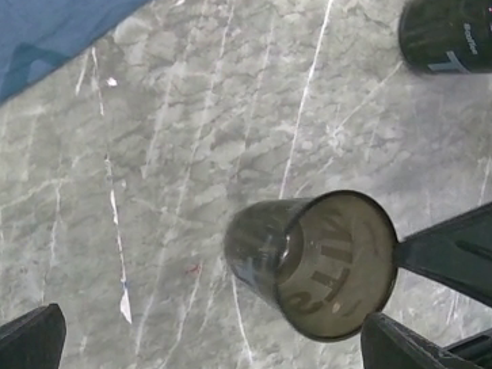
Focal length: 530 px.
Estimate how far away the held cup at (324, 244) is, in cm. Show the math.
True size ≈ 8.5 cm
Edge pixels: (267, 302), (371, 198)
Size in pixels = √((371 − 267)² + (302 − 198)²) = 147 px
Depth = focal length × true size / size in pixels = 530 × 8.5 / 147 = 30.6 cm
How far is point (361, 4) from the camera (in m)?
0.41
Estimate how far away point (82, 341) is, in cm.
33.4
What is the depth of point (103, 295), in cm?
33.7
